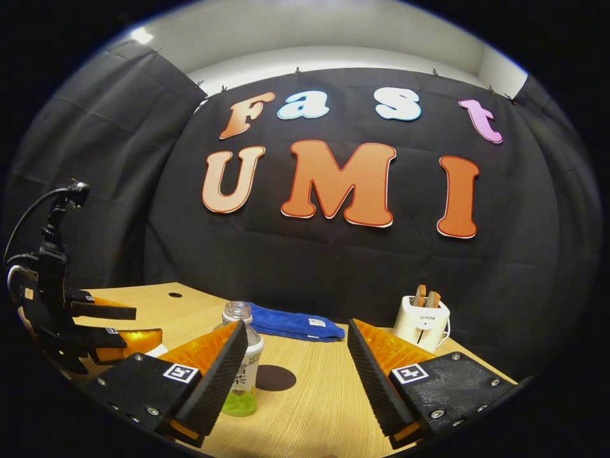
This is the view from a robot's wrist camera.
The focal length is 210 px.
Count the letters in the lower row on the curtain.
There are three letters in the lower row.
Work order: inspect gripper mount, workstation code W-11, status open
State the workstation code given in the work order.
W-11
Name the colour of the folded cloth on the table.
Blue
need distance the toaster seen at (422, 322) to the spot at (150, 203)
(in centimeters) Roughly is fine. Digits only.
130
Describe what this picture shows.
A gripper's jaws reach over a wooden table holding a bottle, a folded cloth and a toaster, with large letters hung on a dark curtain behind.
